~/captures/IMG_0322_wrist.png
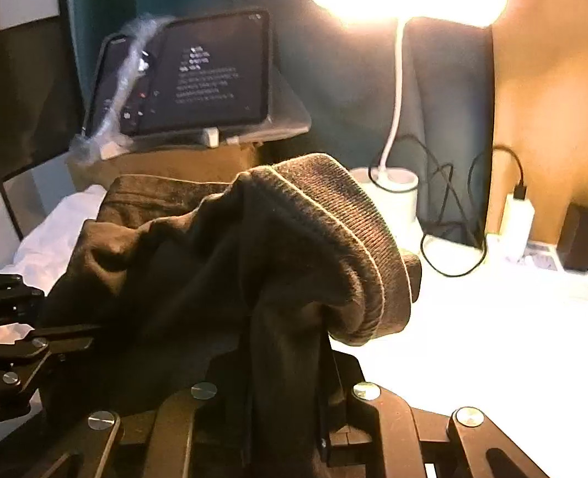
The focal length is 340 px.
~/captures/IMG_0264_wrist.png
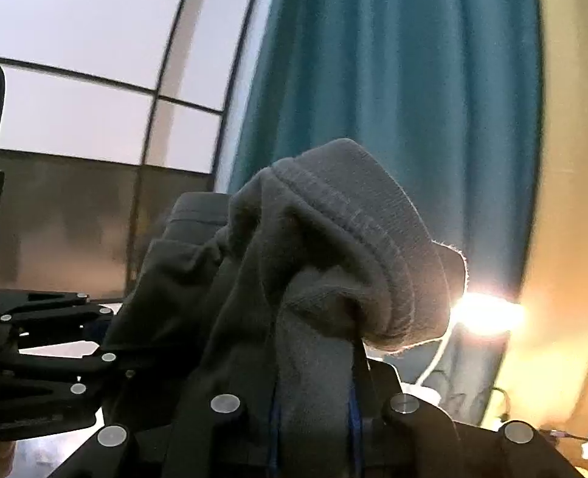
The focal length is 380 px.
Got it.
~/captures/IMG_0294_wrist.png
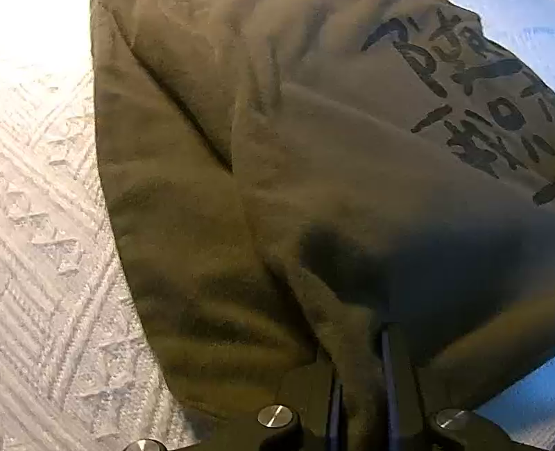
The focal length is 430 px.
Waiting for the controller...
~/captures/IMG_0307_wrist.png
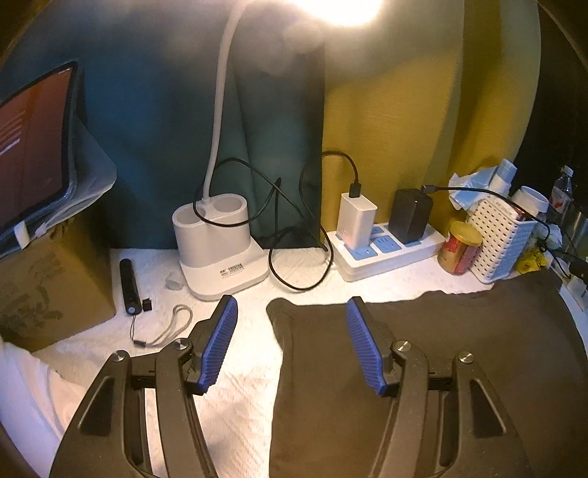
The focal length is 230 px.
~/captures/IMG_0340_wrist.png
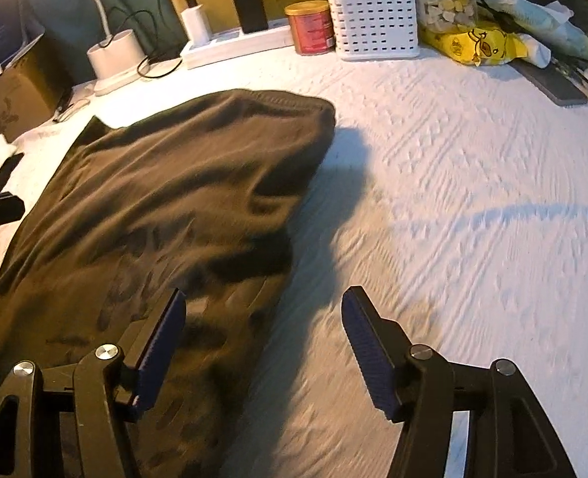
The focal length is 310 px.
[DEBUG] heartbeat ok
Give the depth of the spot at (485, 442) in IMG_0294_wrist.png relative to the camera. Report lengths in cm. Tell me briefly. It's roughly 6.3 cm from the lens.
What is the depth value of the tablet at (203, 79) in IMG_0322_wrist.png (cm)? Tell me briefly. I'd estimate 35.8 cm.
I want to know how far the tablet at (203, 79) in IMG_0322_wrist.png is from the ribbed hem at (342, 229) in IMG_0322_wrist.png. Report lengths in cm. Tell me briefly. Looks like 35.0 cm.
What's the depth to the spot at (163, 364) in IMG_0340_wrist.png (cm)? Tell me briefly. It's about 8.5 cm away.
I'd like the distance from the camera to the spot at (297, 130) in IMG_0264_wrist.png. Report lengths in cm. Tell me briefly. About 75.4 cm from the camera.
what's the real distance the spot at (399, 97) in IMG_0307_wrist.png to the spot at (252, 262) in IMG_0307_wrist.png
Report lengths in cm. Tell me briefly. About 25.0 cm.
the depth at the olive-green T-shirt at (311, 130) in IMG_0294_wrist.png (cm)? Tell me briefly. 16.3 cm, roughly.
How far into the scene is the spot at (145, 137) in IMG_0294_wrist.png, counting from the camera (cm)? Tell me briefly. Looks like 16.2 cm.
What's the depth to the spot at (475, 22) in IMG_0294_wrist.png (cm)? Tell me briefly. Depth: 25.5 cm.
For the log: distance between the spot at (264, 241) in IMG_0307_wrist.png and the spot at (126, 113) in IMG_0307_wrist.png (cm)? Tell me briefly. About 23.5 cm.
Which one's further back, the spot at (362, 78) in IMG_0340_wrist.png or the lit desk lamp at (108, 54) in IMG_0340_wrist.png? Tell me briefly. The lit desk lamp at (108, 54) in IMG_0340_wrist.png is more distant.
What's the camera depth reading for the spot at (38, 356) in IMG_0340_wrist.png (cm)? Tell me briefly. 13.5 cm from the camera.
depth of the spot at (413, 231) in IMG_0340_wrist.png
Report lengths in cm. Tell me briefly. Around 16.4 cm.
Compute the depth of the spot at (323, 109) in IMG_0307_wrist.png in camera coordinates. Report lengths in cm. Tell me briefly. That's 20.4 cm.
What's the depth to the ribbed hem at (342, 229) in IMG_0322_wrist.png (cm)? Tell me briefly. Somewhere near 8.3 cm.
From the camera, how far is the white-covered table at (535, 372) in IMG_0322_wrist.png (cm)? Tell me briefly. 22.2 cm from the camera.
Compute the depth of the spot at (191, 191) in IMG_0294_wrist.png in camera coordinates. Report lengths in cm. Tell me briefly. That's 14.7 cm.
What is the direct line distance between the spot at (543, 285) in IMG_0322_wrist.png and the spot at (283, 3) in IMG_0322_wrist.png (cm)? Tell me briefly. Roughly 43.7 cm in a straight line.
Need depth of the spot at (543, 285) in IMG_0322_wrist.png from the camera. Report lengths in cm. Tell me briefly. Roughly 29.4 cm.
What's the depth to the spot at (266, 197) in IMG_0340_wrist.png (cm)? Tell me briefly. Estimated at 16.5 cm.
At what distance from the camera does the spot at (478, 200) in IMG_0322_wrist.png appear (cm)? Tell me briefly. I'd estimate 36.9 cm.
